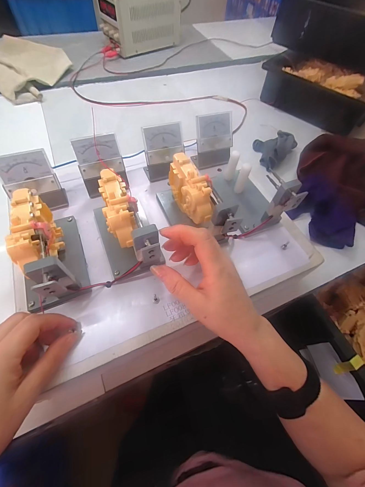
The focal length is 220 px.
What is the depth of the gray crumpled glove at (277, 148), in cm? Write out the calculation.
Edge pixels: (259, 162), (297, 143)
Real size ≈ 10.2 cm
Apparent size = √((297 − 259)² + (162 − 143)²) = 42 px
Distance = focal length × real size ÷ apparent size = 220 × 10.2 ÷ 42 = 53.4 cm
